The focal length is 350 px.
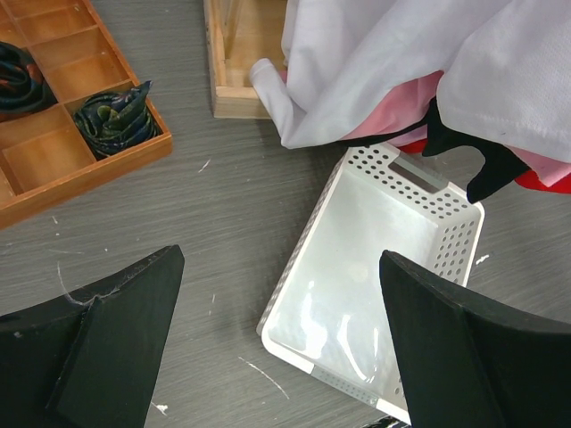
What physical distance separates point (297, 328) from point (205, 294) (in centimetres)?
12.2

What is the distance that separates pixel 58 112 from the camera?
399 mm

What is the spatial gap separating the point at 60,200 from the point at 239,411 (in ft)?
1.044

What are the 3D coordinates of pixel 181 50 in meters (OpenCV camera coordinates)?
(-0.152, -0.241, 0.506)

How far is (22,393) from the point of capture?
0.062 m

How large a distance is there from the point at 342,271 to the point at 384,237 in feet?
0.279

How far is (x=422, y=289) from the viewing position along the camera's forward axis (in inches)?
4.08

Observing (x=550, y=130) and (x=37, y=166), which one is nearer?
(x=550, y=130)

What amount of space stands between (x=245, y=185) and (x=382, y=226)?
206mm

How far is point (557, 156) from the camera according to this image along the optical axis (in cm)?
19.9

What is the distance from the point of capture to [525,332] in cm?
6.1

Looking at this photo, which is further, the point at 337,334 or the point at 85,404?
the point at 337,334

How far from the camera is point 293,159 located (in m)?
0.507

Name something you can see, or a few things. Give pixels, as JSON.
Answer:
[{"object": "basket", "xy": [281, 339]}]

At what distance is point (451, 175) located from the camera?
1.903 ft

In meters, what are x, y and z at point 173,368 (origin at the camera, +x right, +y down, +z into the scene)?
(-0.127, 0.173, 0.392)

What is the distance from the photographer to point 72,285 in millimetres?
388

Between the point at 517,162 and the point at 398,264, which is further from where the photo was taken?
the point at 517,162
